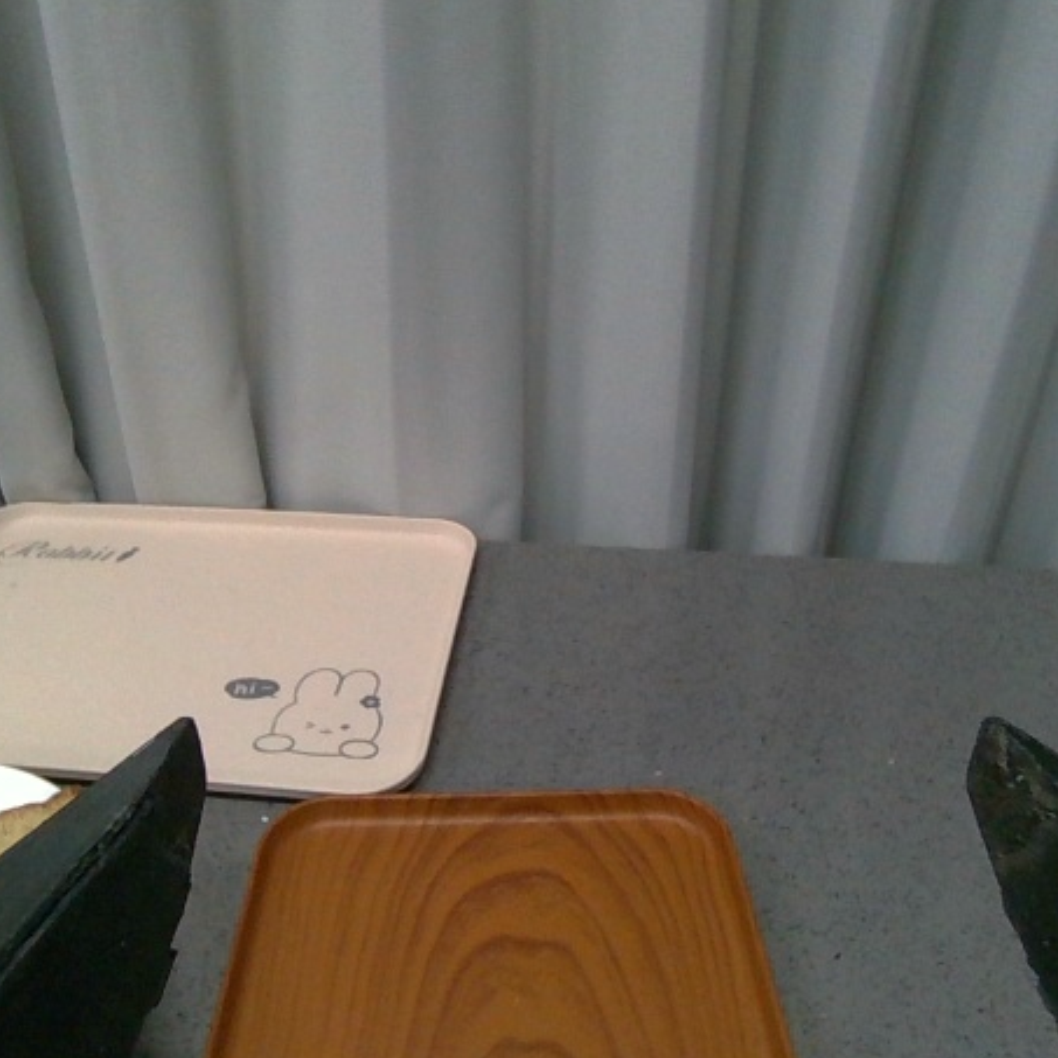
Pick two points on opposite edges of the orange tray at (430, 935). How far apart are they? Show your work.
True size ≈ 22.6 cm
Edges: (237, 935), (757, 935)
Size in the image = 757 - 237 = 520 px
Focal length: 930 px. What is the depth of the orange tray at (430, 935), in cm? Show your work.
Distance = focal length × true size / size in the image = 930 × 22.6 / 520 = 40.4 cm
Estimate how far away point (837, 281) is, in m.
0.588
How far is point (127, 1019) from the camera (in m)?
0.084
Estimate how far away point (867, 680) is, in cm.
55.5
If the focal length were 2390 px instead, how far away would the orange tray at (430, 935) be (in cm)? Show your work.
Distance = focal length × true size / size in the image = 2390 × 22.6 / 520 = 103.9 cm
